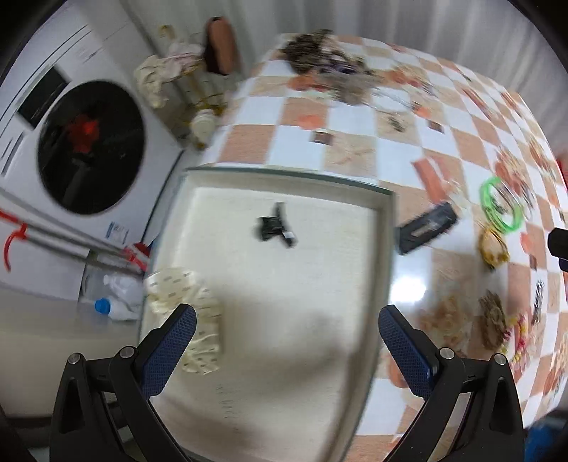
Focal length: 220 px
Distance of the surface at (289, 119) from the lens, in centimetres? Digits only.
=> 25.4
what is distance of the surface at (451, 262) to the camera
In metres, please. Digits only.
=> 0.180
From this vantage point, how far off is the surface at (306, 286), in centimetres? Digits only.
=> 18.9
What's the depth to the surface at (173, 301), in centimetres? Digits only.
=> 15.8
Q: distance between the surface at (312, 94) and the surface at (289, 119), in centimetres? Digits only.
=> 6.5
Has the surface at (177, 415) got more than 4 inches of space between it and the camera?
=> Yep.
